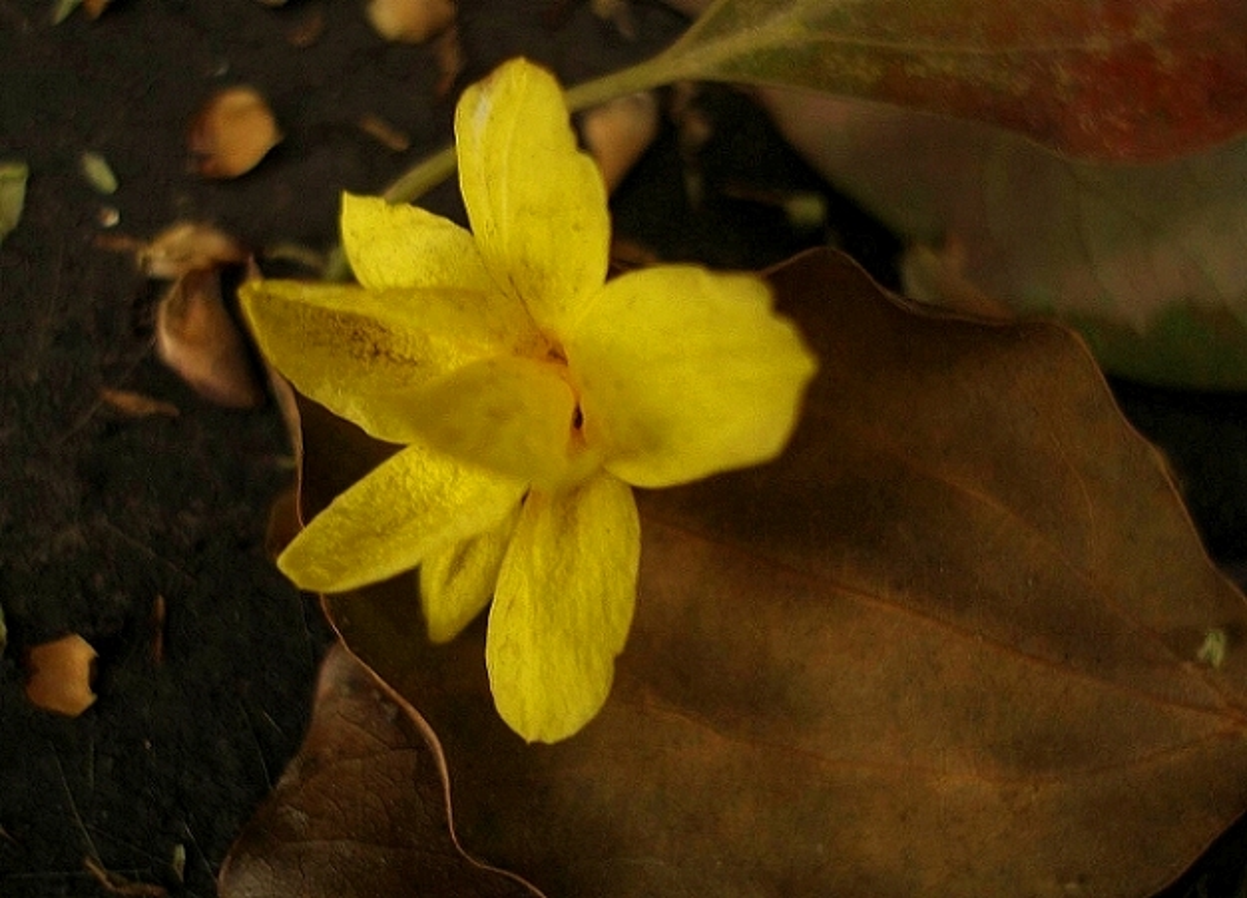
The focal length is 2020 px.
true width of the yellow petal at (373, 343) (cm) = 0.8
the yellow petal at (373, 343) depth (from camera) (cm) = 11.1
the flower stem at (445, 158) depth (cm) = 13.7
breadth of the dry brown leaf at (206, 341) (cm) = 0.6
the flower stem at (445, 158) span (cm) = 2.6
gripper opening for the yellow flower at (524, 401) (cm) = 3.7
